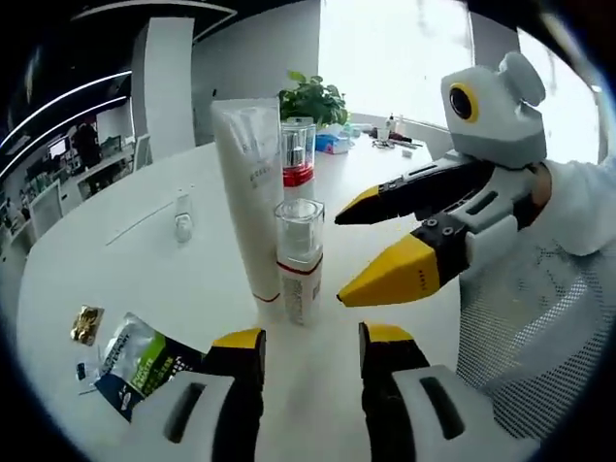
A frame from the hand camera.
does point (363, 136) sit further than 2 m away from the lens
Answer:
no
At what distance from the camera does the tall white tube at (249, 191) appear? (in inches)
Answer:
4.5 in
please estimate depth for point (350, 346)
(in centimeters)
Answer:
16.6 cm
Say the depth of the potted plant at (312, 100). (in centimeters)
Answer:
75.0 cm
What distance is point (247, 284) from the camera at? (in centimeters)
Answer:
22.6 cm
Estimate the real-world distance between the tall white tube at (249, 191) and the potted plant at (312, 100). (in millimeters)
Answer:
834 mm
